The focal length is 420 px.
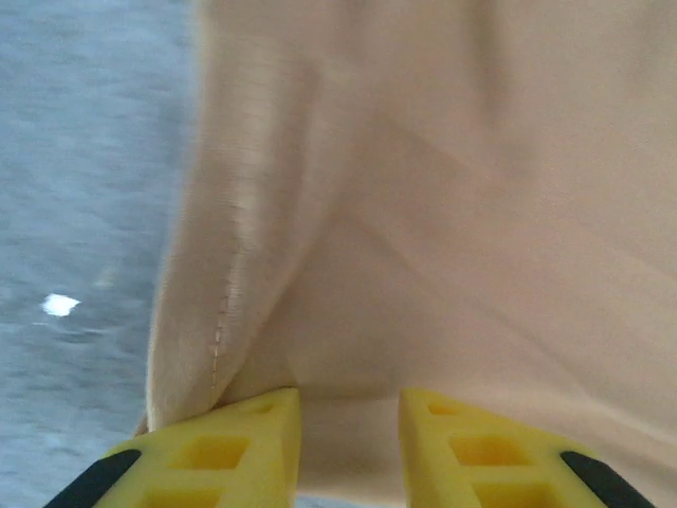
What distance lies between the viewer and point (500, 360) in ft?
0.355

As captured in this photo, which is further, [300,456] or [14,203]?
[300,456]

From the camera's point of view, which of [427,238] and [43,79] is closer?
[43,79]

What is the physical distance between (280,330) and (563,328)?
0.075 m

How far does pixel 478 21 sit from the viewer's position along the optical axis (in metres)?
0.089

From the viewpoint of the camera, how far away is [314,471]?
10.1 cm

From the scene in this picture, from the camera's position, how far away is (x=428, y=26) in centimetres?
8.7

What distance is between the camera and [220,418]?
7.5 cm

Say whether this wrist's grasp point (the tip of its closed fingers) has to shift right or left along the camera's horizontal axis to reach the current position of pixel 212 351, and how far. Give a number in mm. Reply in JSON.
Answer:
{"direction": "left", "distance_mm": 30}

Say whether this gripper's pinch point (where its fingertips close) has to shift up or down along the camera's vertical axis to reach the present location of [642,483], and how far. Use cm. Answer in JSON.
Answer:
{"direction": "down", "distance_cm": 3.6}

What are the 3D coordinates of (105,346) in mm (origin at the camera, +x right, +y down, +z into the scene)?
(-51, 20, 88)

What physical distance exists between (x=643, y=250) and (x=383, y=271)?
75mm

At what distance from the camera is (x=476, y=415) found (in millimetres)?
75

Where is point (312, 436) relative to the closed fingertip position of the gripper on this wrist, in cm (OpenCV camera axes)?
(-0.9, 0.9, 0.7)

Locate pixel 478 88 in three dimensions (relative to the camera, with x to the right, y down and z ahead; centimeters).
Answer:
(3.0, -3.7, 9.2)

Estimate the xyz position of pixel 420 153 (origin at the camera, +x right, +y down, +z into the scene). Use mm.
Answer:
(17, -23, 93)

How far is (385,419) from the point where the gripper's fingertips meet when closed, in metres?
0.015

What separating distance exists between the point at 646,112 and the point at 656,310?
2.18 inches

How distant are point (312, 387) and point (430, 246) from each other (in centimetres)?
4.4

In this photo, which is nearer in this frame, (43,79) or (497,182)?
(43,79)

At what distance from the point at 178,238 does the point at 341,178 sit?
0.037 metres

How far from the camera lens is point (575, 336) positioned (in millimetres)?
112

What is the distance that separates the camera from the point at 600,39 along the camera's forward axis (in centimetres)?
9.6

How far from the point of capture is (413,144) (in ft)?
0.303
